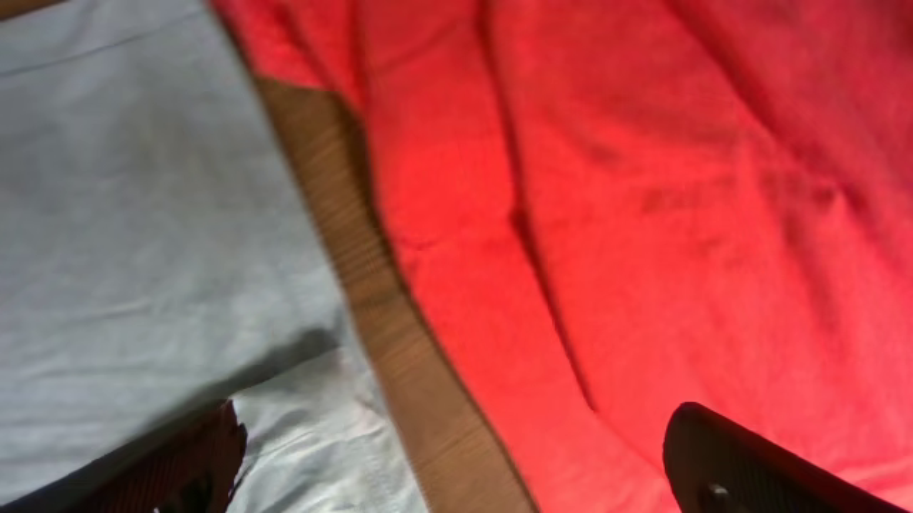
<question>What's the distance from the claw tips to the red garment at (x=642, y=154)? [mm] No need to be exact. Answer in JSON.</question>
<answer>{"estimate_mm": 156}</answer>
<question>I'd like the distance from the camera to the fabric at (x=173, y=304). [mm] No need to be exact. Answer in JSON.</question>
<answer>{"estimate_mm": 185}</answer>
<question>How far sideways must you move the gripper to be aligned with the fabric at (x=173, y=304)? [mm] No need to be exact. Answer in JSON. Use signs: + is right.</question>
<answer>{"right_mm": -113}</answer>
